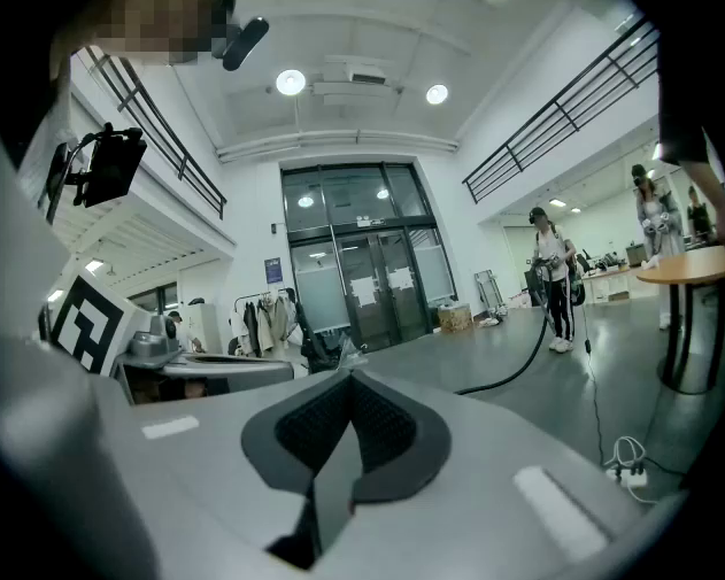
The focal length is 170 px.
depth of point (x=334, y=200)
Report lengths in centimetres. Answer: 357.8cm
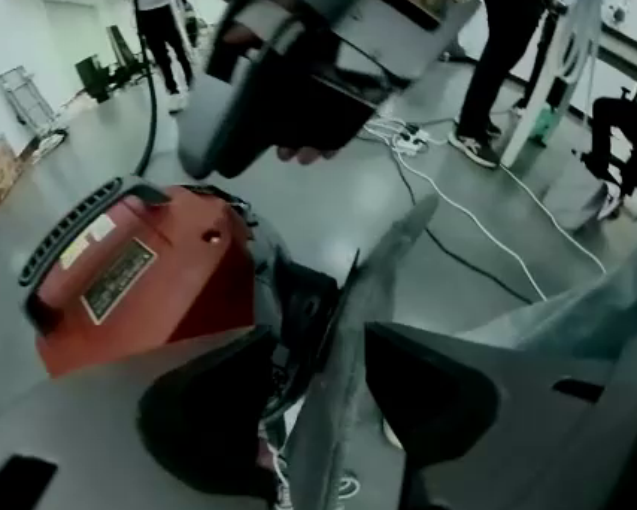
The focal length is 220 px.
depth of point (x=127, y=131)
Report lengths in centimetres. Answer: 124.6cm
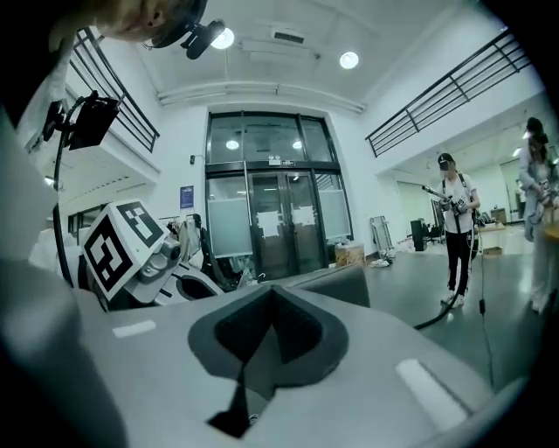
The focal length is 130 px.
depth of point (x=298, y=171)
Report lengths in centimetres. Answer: 309.7cm
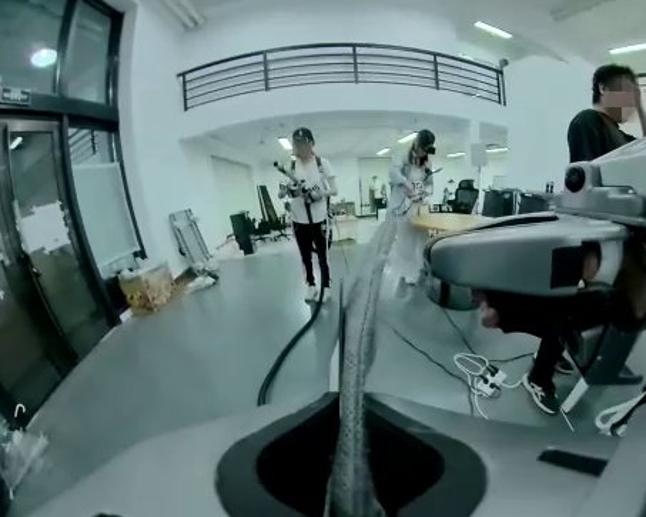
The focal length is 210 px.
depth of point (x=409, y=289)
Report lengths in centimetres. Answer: 210.7cm
